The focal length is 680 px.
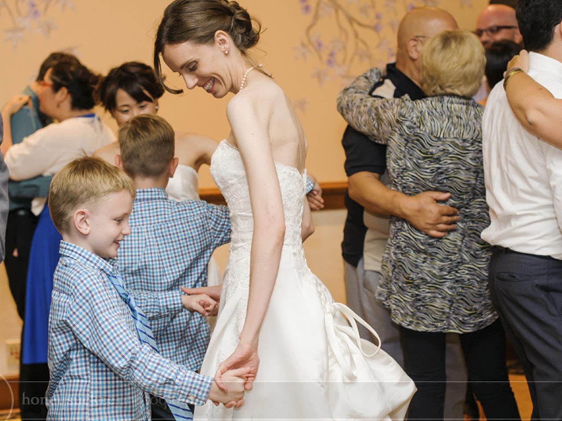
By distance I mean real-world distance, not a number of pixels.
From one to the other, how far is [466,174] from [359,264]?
76 centimetres

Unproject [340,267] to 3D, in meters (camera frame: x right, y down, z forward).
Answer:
(0.37, 0.35, 4.17)

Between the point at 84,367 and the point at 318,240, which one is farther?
the point at 318,240

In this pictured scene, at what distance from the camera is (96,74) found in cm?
358

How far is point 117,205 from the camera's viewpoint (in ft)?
5.33

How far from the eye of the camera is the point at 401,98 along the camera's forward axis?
248 cm

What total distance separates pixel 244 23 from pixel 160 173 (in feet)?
1.98

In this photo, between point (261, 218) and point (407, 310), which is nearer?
point (261, 218)

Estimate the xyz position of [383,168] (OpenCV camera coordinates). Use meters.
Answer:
(0.42, -0.17, 2.73)

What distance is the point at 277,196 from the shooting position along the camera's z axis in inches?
64.3

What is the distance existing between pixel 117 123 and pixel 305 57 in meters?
1.51

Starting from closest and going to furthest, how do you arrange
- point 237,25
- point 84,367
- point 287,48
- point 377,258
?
point 84,367 → point 237,25 → point 377,258 → point 287,48

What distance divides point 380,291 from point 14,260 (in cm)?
198

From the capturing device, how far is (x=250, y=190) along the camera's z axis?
164 cm

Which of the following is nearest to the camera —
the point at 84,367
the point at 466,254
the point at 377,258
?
the point at 84,367

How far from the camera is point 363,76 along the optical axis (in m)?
2.85

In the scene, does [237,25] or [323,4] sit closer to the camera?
[237,25]

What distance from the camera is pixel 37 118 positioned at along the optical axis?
359cm

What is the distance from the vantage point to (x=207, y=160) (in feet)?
9.37

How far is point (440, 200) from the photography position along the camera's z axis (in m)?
2.36

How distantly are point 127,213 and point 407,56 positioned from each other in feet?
5.43

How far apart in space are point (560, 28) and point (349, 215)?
1270 mm

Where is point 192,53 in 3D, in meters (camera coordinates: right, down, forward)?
(-0.24, -0.42, 1.81)
